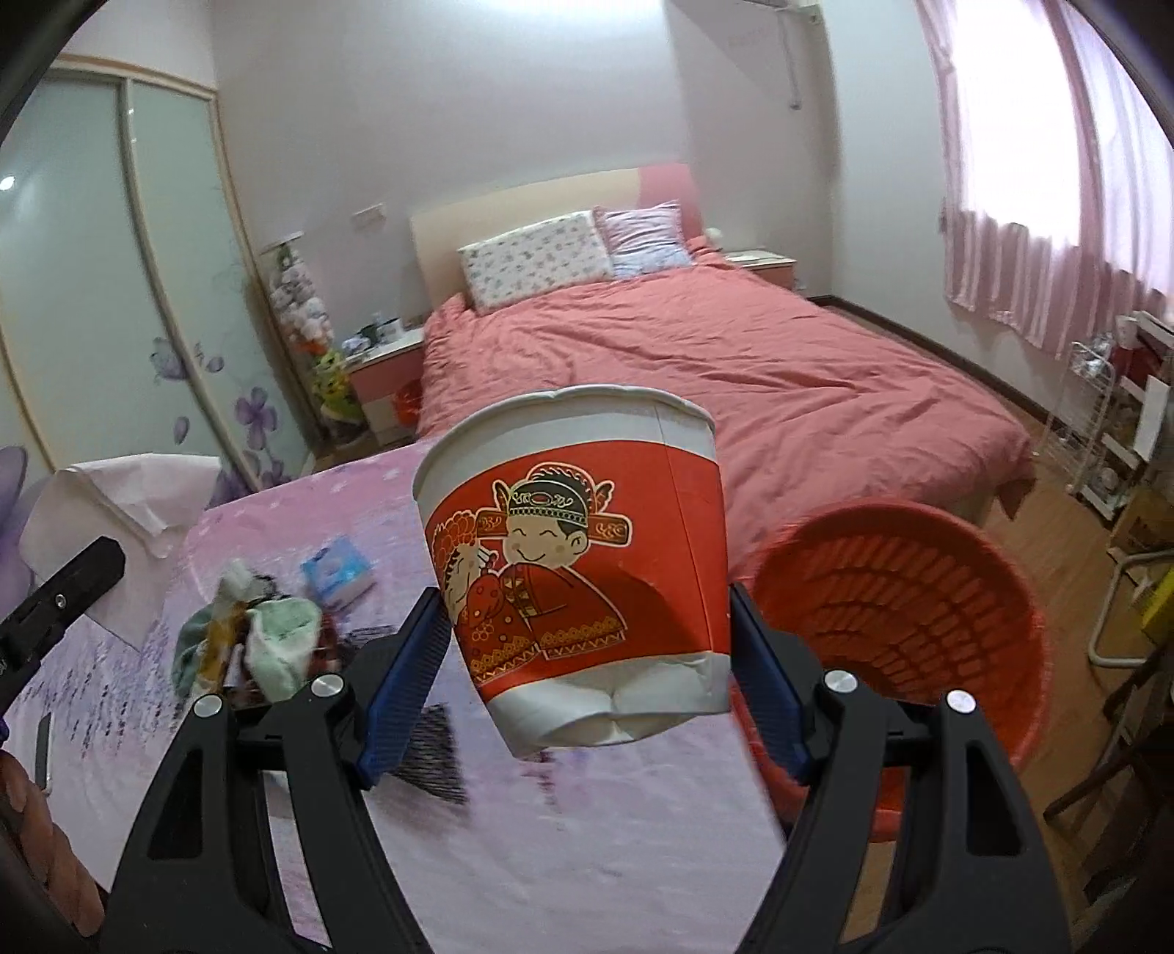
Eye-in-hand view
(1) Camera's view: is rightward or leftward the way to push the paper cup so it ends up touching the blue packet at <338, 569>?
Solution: Leftward.
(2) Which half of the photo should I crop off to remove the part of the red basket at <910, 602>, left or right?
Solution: Right.
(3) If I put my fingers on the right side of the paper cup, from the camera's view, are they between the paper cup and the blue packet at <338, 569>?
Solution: No.
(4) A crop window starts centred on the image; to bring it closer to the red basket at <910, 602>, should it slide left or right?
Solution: Right.
